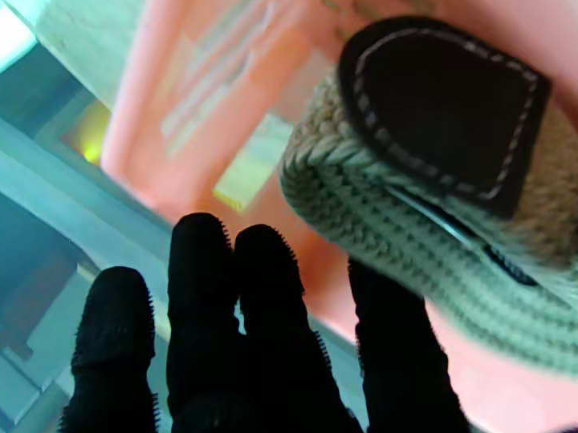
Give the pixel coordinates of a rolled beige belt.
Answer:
(441, 262)

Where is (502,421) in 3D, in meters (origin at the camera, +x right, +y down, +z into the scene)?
(0.089, 0.085, 0.174)

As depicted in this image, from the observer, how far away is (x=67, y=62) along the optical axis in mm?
407

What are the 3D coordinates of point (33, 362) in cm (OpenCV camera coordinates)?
(-27.6, 15.8, 48.4)

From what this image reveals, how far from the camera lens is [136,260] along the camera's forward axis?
524 millimetres

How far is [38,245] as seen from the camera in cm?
52.9

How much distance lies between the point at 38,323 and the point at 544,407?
508 millimetres

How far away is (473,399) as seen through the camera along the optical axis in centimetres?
17.3

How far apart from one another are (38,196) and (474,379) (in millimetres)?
537

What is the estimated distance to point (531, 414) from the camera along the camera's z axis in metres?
0.174

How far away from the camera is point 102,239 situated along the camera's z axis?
0.534 m

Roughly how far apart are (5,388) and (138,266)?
0.184 metres

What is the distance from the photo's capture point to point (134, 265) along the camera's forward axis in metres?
0.521

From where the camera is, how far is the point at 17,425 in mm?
458
